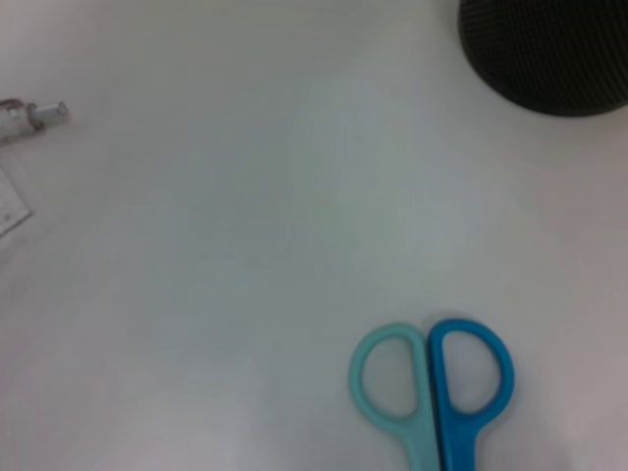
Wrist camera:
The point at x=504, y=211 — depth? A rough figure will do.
around 21 centimeters

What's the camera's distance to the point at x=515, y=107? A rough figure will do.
around 21 centimeters

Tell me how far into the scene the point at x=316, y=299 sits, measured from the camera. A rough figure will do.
around 21 centimeters

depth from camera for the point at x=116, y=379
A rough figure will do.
around 21 centimeters

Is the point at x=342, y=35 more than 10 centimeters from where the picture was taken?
yes

